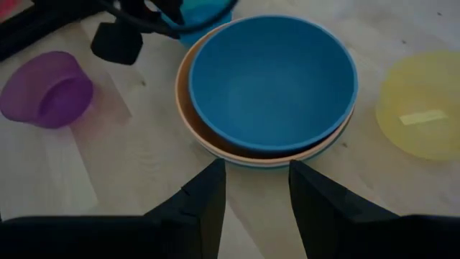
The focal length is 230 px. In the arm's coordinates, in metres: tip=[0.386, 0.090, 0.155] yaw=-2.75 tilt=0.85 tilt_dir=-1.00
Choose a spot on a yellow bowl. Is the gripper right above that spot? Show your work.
Yellow bowl: at (417, 111)
Going straight down, the gripper lands at: (270, 214)
Offset right in the picture ≈ 0.177 m
Offset up in the picture ≈ 0.109 m
Picture right, in the arm's axes = (cos(yaw), sin(yaw)) = (cos(-2.75), sin(-2.75)) = (-0.924, -0.382)
Picture up, in the arm's axes = (-sin(yaw), cos(yaw)) = (0.382, -0.924)
Move = offset right · picture right + offset up · picture up = 0.177 · (-0.924, -0.382) + 0.109 · (0.382, -0.924) = (-0.122, -0.168) m
Goal = tip + move = (0.386, 0.090) + (-0.122, -0.168) = (0.264, -0.078) m
Distance to move = √((-0.122)² + (-0.168)²) = 0.208 m
Lined up (within 0.02 m)? 0.208 ≥ 0.02, so no
